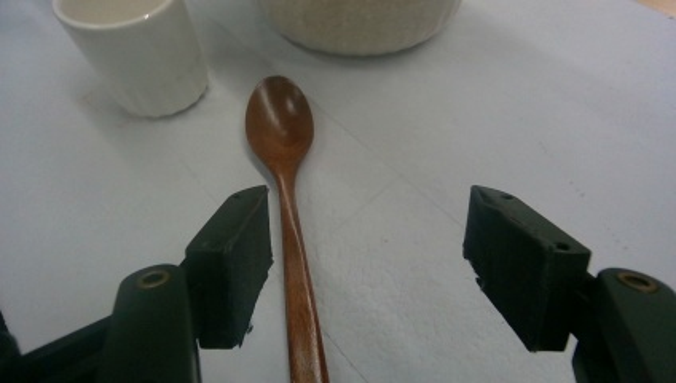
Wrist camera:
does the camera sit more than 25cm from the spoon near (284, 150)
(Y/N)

N

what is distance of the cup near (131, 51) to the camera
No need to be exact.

The cup near (131, 51) sits about 18cm away.

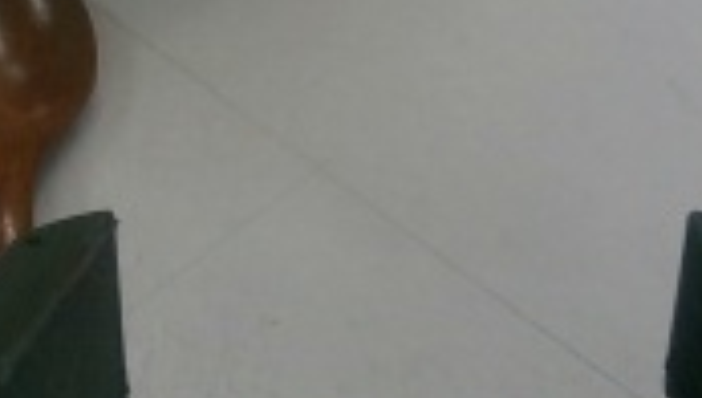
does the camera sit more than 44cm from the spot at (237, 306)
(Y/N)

N

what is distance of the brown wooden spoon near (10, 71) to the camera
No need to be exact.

The brown wooden spoon near (10, 71) sits about 20cm away.

